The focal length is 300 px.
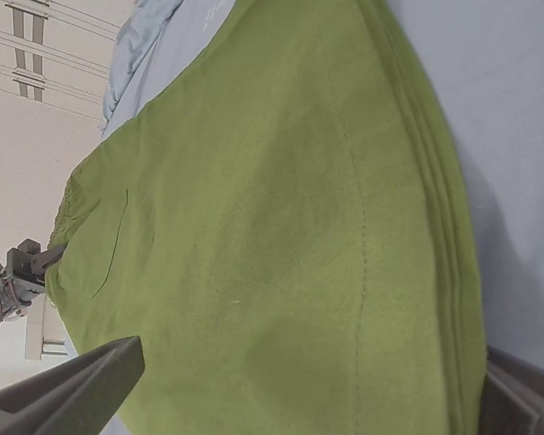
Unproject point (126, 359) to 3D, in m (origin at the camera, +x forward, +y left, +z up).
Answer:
(0.081, 0.044, -0.043)

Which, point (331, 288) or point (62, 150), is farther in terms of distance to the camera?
point (62, 150)

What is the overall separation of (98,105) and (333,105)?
244.7 centimetres

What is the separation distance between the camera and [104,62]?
1.491 meters

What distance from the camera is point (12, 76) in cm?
155.7

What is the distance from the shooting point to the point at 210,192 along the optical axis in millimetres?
153

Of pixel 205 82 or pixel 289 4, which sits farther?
pixel 205 82

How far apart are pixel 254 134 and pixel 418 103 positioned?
0.072 meters

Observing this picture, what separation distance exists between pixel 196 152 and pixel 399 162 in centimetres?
13.7

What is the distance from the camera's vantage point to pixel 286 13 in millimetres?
137

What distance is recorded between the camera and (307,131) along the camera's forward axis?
0.106 meters

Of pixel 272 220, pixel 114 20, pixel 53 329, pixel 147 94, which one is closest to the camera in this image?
pixel 272 220

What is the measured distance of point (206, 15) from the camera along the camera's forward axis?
1.009 feet

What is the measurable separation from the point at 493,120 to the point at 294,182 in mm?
67

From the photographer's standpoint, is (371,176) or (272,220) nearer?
(371,176)

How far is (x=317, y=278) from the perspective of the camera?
3.63 inches

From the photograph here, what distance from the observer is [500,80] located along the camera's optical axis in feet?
0.215

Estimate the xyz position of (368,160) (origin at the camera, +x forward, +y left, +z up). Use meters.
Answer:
(0.087, -0.029, 0.017)

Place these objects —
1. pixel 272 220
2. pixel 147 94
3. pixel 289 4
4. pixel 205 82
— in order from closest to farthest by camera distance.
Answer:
pixel 272 220
pixel 289 4
pixel 205 82
pixel 147 94

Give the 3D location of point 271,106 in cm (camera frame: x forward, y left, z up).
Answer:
(12.6, 0.0, 4.8)

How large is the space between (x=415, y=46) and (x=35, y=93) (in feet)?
8.785

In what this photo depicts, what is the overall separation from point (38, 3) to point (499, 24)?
1783 millimetres

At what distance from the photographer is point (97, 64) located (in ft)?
4.947
